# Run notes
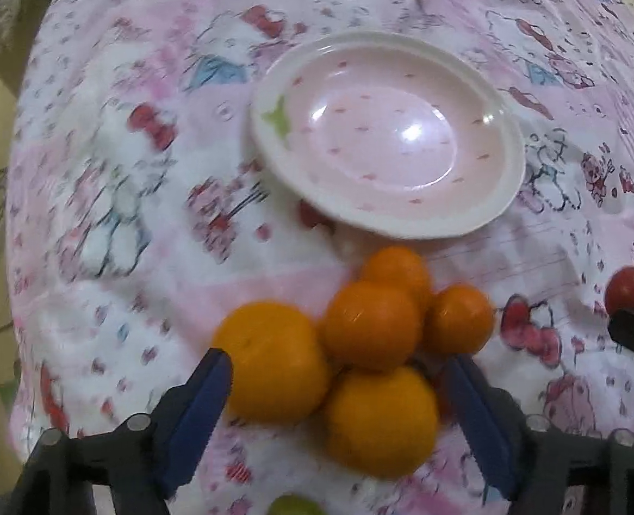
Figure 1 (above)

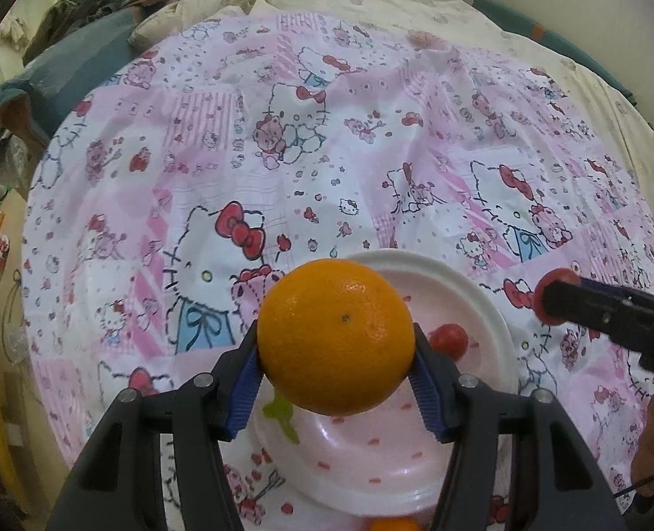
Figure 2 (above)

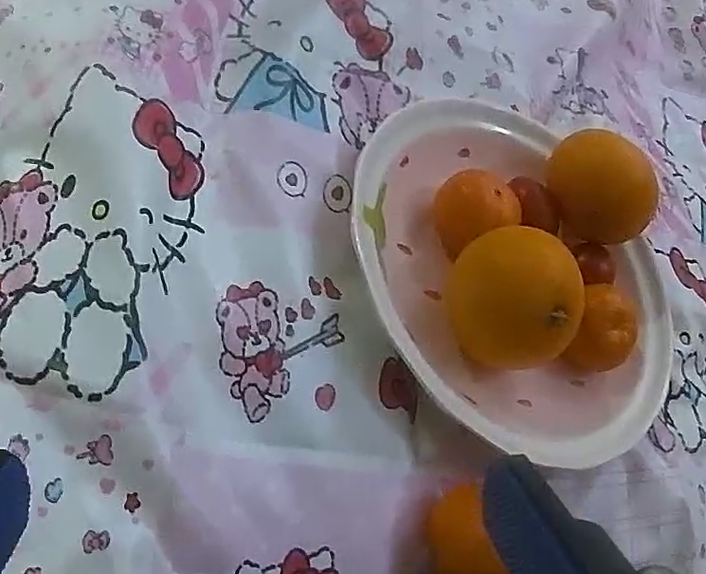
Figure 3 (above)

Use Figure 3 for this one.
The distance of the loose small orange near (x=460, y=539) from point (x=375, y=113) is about 0.210 m.
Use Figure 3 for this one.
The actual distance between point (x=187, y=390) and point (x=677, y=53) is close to 0.505 m.
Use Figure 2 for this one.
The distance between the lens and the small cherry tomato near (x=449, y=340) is 0.185 m.
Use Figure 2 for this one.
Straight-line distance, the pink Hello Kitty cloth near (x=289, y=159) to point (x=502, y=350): 0.274 m.
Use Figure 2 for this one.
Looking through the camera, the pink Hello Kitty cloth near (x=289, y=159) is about 0.274 m away.
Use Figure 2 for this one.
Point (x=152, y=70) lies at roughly 0.249 m from the camera.
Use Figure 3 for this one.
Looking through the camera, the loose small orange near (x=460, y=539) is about 0.200 m away.
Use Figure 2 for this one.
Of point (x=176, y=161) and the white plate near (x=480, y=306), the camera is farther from point (x=176, y=161).
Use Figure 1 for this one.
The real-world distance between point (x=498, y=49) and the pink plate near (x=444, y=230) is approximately 0.257 m.
